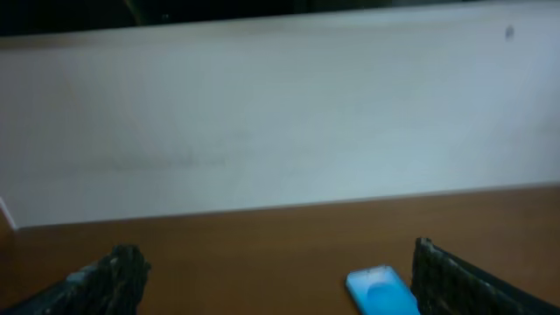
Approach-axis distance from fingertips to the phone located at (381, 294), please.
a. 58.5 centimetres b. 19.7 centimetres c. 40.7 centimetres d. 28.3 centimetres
b

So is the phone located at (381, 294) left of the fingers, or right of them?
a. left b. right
b

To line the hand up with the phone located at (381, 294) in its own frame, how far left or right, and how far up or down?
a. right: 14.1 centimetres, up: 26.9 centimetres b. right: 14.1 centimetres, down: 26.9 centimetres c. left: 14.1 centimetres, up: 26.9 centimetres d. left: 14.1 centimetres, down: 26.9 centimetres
b

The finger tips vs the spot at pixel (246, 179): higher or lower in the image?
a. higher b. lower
b

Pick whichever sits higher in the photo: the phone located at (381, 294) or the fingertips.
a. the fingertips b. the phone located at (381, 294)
a

